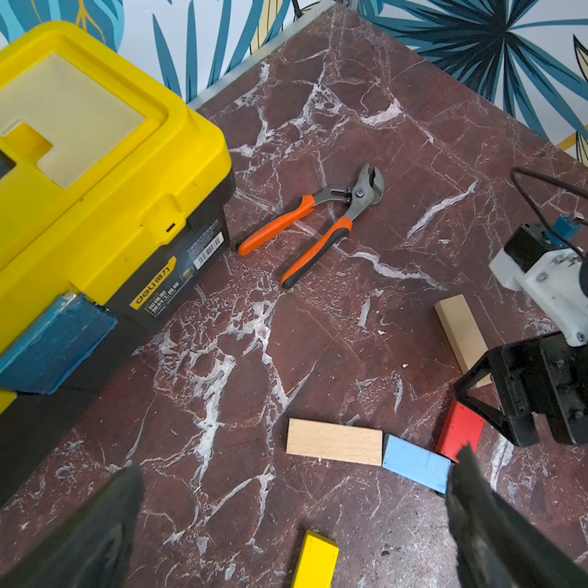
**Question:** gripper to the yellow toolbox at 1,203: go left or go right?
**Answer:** Left.

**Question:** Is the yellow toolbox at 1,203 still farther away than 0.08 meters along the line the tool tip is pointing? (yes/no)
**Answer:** Yes.

